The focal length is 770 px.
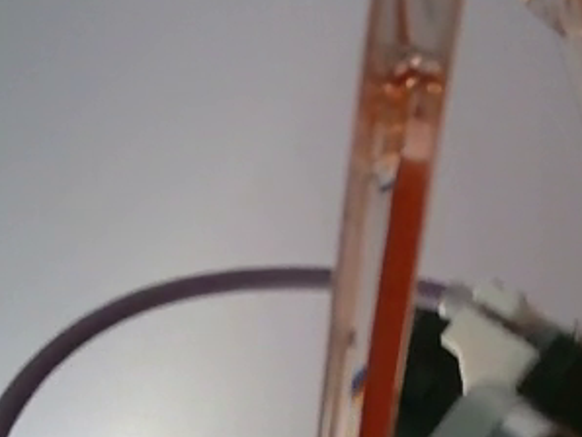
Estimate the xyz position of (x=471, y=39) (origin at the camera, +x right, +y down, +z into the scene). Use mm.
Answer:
(166, -163, 704)

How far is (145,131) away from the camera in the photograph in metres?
0.765

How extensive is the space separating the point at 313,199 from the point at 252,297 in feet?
0.356

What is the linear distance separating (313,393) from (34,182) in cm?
35.1

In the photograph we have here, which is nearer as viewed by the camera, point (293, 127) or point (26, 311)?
point (293, 127)

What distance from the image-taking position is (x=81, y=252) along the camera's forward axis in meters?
0.781

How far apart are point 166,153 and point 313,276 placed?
18.9 cm

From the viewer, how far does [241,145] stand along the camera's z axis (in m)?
0.740

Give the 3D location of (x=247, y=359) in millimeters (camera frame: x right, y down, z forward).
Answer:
(-41, 136, 728)

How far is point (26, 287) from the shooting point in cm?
79.6

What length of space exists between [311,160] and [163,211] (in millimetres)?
156

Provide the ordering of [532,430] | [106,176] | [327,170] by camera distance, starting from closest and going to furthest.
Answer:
[532,430], [327,170], [106,176]

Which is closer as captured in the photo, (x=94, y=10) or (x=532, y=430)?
(x=532, y=430)

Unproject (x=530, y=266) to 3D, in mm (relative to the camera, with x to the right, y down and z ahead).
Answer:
(220, 44, 688)

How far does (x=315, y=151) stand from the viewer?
2.366ft

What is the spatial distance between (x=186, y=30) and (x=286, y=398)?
14.32 inches

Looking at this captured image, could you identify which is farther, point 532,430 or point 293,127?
point 293,127

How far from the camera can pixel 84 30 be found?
77.8cm

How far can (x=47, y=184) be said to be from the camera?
789 millimetres

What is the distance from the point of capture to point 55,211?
78.7 cm

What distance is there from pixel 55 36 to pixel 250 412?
41.6cm

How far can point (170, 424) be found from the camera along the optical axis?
2.452ft

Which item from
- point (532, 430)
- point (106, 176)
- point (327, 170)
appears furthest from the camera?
point (106, 176)
